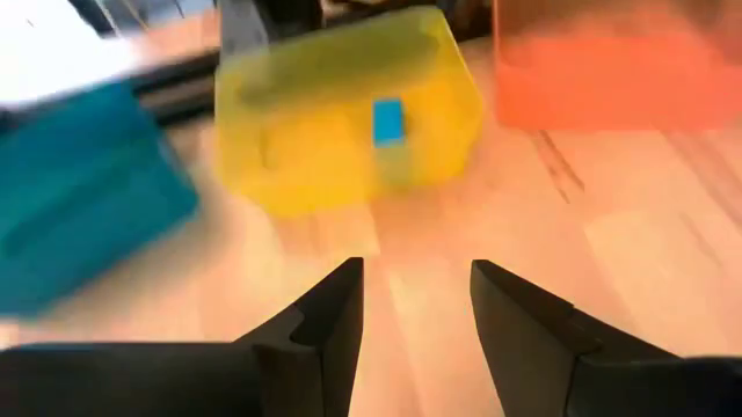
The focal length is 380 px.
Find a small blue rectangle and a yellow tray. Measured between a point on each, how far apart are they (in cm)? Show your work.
Small blue rectangle: pixel (387, 108), depth ≈ 31.1 cm
Yellow tray: pixel (299, 88), depth ≈ 33.7 cm
Difference in the image plane ≈ 8.2 cm
Depth difference = 33.7 − 31.1 = 2.6 cm
Total distance = √(difference in the image plane² + depth difference²) = √(8.2² + 2.6²) = 8.6 cm
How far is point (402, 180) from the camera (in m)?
0.282
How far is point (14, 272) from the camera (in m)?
0.254
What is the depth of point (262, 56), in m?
0.305
